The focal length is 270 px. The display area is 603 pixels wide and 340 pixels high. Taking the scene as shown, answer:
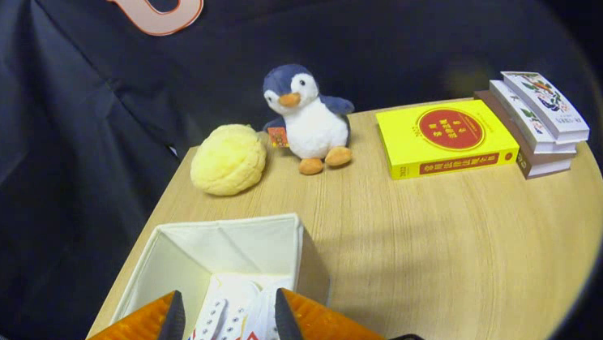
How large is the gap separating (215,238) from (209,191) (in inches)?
10.17

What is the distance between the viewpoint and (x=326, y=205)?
466 millimetres

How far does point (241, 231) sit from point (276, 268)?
10.7cm

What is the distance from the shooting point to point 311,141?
20.19 inches

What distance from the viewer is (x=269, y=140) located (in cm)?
64.8

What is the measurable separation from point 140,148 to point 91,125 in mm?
221

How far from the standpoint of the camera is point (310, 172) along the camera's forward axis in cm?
52.9

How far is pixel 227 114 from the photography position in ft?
2.930

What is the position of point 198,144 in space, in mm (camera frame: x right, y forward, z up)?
(-404, 992, 123)

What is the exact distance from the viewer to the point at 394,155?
18.02 inches

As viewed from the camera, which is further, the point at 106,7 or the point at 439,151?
the point at 106,7

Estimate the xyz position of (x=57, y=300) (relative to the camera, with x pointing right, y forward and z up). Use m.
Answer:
(-0.800, 0.511, -0.529)

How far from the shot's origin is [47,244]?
543 mm

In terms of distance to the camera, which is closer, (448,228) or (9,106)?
(448,228)

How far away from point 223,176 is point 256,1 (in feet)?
1.784

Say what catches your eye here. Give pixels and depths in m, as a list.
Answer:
- yellow plush ball (228,161): 0.500 m
- open cream fabric storage box (224,228): 0.278 m
- wooden table (426,264): 0.329 m
- penguin toy (309,118): 0.504 m
- yellow book (443,139): 0.452 m

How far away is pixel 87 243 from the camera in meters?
0.697

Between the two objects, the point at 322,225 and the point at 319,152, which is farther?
the point at 319,152
